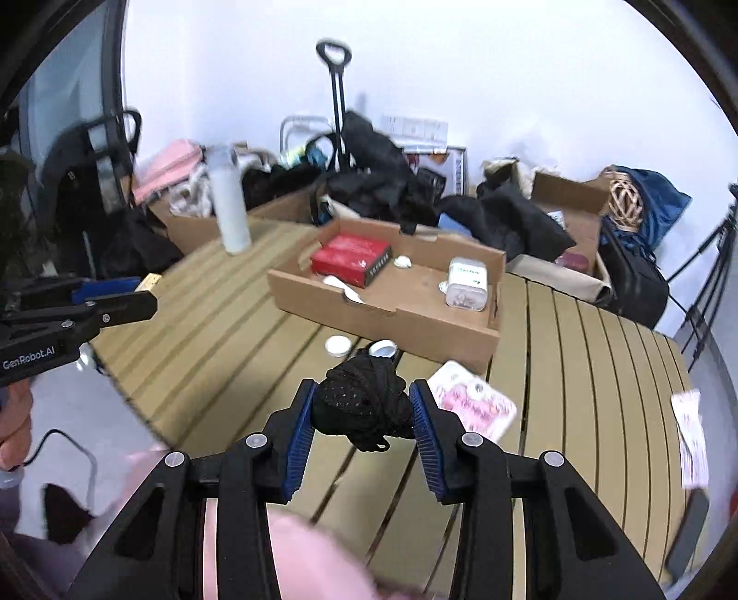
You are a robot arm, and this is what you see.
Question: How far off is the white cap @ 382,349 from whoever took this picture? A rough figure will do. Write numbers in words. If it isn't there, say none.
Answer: Thirty-two centimetres

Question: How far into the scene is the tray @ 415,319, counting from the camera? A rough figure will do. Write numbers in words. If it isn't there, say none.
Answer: Thirty-one centimetres

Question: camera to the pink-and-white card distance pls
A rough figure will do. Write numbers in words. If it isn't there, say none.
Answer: Twenty-eight centimetres

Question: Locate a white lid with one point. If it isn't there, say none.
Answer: 338,345

